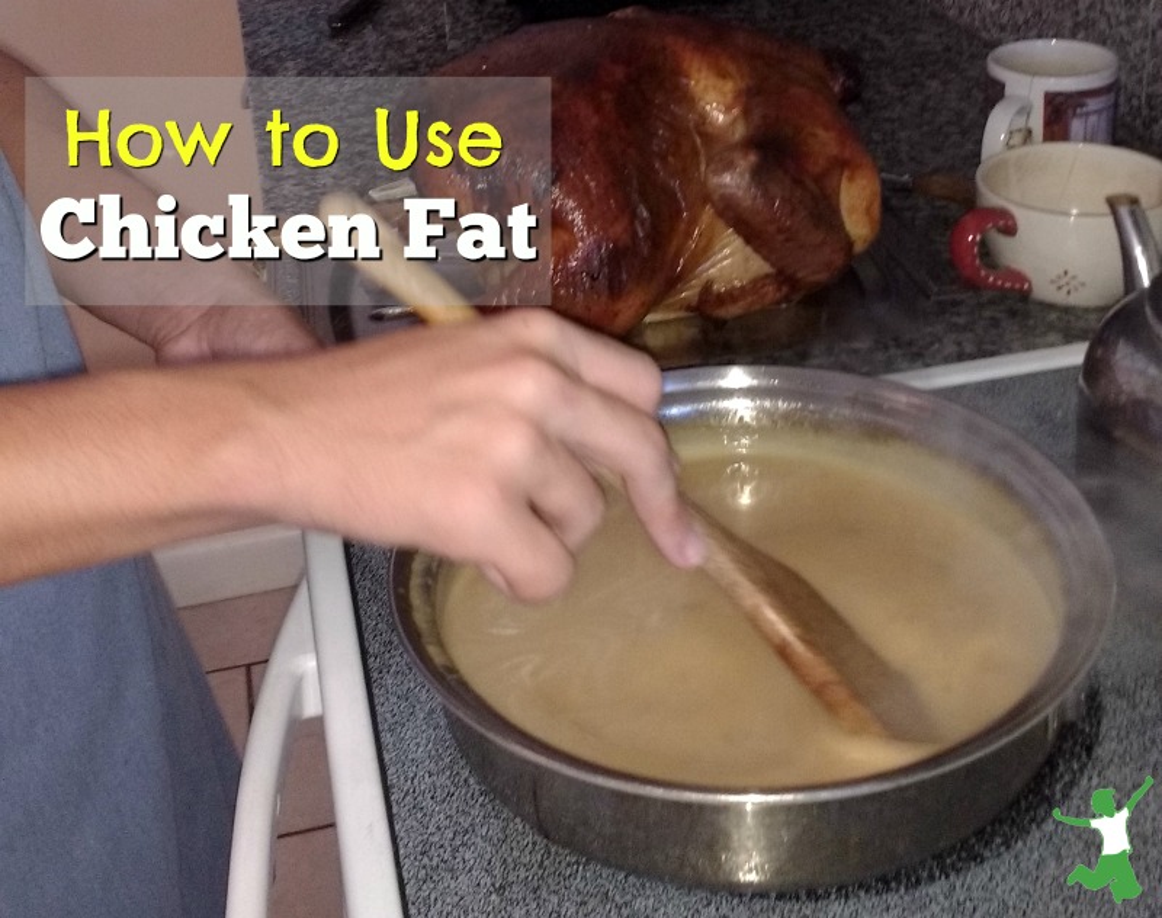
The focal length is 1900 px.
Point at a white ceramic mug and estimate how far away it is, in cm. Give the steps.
Location: (1050, 93)
Endpoints: (989, 114), (1116, 74)
Apparent size = sqrt((1116 - 989)^2 + (114 - 74)^2) = 133 px
Actual size: about 8.3 cm
Distance from the camera = focal length * actual size / apparent size = 1900 * 8.3 / 133 = 118.6 cm
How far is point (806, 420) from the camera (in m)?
0.900
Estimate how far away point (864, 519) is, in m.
0.874
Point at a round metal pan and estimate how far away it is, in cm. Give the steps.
Location: (793, 814)
Endpoints: (526, 819), (1095, 529)
Apparent size = sqrt((1095 - 526)^2 + (819 - 529)^2) = 639 px
Actual size: about 23.7 cm
Distance from the camera = focal length * actual size / apparent size = 1900 * 23.7 / 639 = 70.5 cm
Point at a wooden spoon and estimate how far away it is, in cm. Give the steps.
Location: (725, 551)
Endpoints: (324, 198), (930, 738)
Apparent size = sqrt((930 - 324)^2 + (738 - 198)^2) = 812 px
Actual size: about 33.4 cm
Distance from the camera = focal length * actual size / apparent size = 1900 * 33.4 / 812 = 78.2 cm
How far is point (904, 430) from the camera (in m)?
0.873
